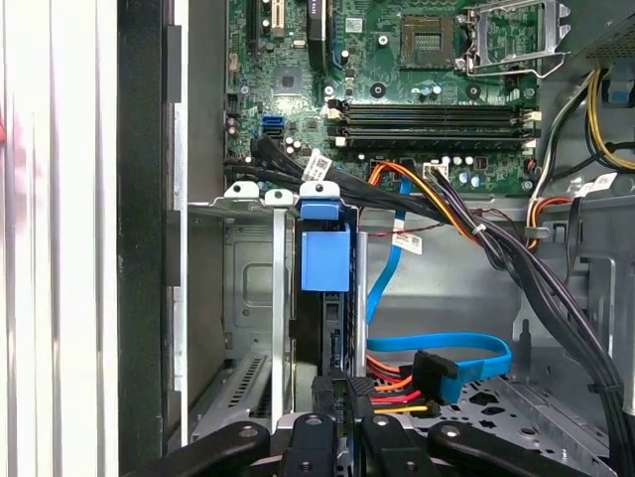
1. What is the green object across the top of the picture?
A computer circuit board (motherboard)
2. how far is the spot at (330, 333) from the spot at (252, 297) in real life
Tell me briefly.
I'd say 16 centimetres.
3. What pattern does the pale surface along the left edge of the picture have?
Vertical stripes or ridges
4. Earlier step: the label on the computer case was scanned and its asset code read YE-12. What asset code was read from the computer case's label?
YE-12
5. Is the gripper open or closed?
The gripper looks closed or nearly closed, with its fingertips close together.
